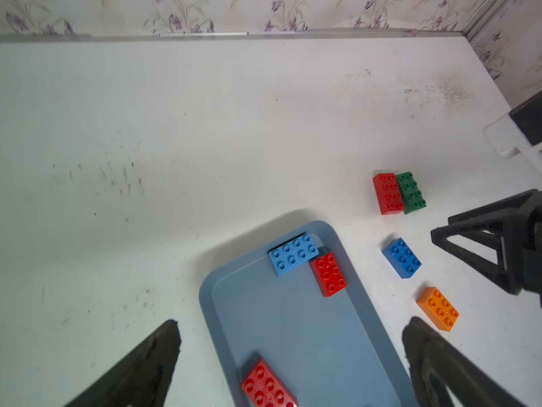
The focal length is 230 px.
* **L/R of the tray at column 272, row 317 w.r.t. gripper:** Left.
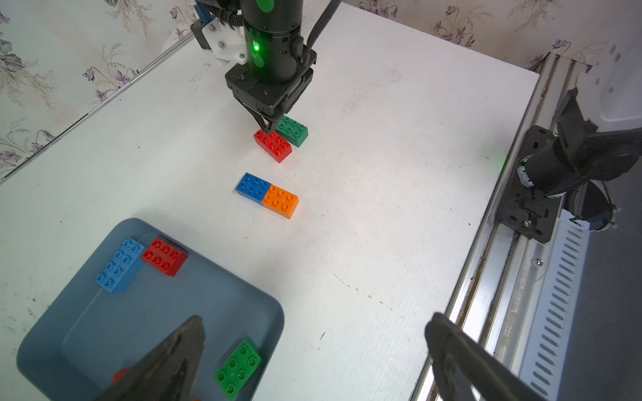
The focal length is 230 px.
* **L/R of the tray at column 87, row 333 w.r.t. gripper:** Left.
